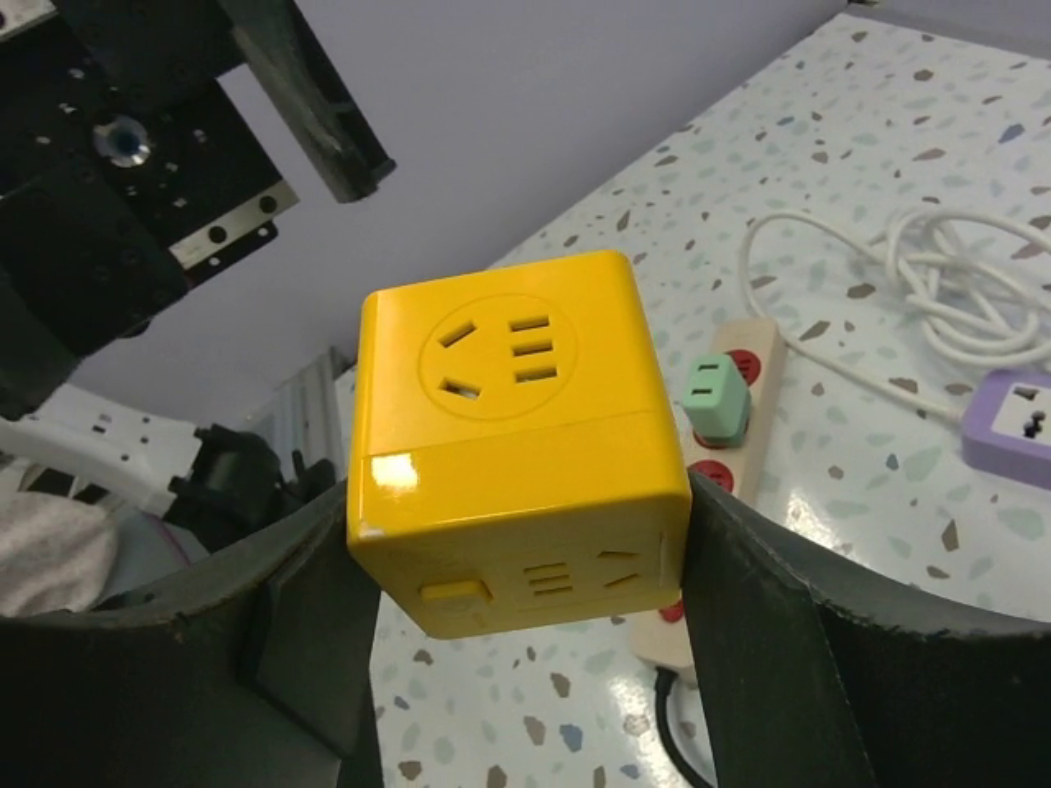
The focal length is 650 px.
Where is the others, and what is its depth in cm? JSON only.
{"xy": [509, 444], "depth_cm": 10.8}
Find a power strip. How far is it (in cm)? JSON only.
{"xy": [754, 447], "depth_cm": 41.3}
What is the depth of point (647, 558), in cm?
12.1
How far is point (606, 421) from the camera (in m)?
0.108
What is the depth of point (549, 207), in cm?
78.1
